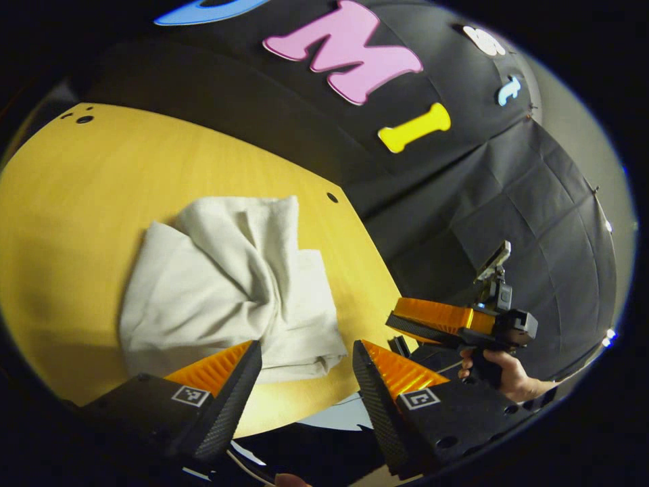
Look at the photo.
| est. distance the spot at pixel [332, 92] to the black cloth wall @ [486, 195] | 1016 millimetres |
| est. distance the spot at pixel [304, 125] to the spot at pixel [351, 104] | 146 millimetres |
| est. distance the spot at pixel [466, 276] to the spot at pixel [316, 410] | 1093 millimetres |
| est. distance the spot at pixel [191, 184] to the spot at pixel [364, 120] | 511 millimetres |
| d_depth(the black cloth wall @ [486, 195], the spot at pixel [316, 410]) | 716 millimetres |
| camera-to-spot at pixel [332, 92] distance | 416 millimetres |
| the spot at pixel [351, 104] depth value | 468 millimetres |
